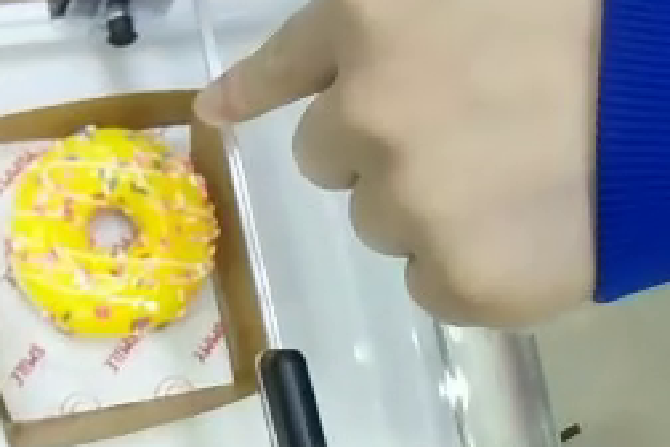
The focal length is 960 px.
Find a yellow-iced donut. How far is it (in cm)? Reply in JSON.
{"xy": [112, 222], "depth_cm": 43.6}
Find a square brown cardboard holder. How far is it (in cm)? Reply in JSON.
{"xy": [144, 113], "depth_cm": 44.4}
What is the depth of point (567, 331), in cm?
155.6
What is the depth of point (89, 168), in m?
0.41
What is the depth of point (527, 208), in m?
0.19
